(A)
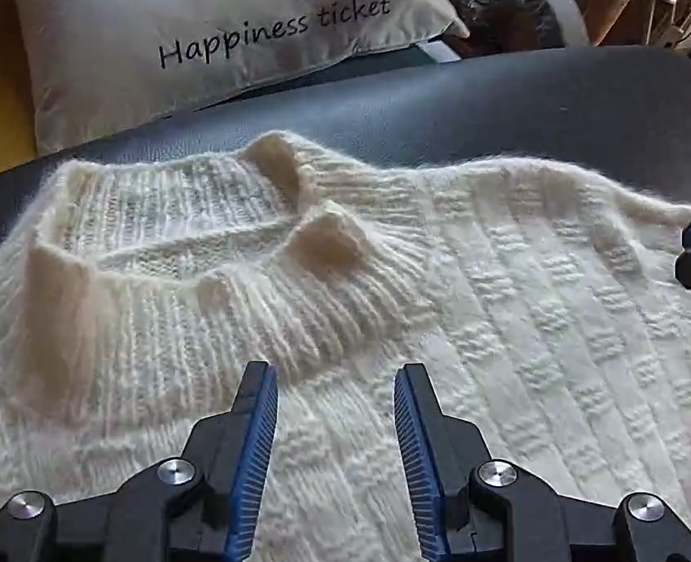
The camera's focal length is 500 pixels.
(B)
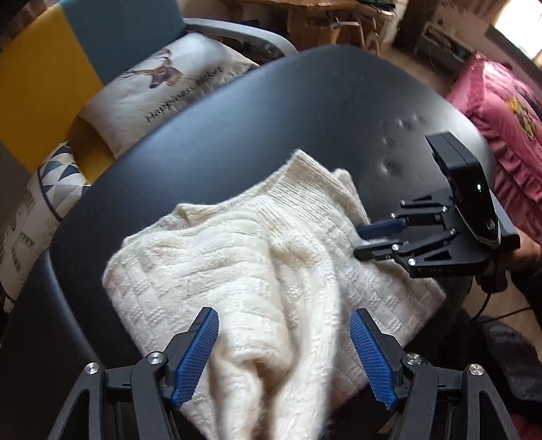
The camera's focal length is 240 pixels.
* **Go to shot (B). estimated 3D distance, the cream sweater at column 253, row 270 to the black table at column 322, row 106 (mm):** 328
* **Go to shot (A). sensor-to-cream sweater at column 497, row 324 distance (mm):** 181
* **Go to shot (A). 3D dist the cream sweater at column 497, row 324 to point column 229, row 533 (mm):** 134
